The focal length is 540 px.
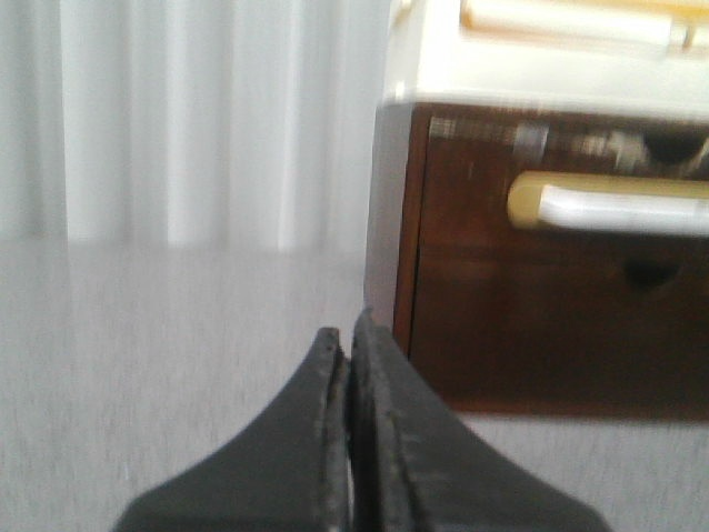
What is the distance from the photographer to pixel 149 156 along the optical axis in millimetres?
762

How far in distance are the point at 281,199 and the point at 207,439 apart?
488 mm

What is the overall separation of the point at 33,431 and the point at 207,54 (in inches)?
21.37

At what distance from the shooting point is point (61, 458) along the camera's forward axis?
0.32 metres

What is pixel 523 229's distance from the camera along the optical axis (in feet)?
1.19

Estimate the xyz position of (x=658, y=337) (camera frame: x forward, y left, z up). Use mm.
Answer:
(386, -212, -49)

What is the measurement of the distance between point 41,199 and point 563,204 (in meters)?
0.73

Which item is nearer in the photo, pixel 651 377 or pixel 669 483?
pixel 669 483

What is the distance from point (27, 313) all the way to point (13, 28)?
428 mm

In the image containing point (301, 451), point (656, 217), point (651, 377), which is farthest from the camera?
point (651, 377)

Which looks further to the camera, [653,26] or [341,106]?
[341,106]

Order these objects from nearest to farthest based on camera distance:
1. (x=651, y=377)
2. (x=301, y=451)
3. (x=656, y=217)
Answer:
1. (x=301, y=451)
2. (x=656, y=217)
3. (x=651, y=377)

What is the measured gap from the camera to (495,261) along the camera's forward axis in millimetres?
367

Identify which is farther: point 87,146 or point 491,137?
point 87,146

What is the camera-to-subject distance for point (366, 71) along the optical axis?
2.450 feet

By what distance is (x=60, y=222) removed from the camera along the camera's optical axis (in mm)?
791

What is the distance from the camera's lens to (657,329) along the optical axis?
384mm

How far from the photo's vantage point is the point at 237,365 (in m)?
0.44

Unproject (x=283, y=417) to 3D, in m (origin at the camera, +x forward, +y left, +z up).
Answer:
(0.076, 0.010, -0.021)

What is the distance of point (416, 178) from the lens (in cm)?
35.2

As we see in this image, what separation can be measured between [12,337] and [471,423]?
15.32 inches

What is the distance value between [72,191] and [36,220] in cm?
7.7

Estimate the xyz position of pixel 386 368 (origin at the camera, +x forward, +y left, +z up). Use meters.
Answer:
(0.095, -0.005, -0.018)
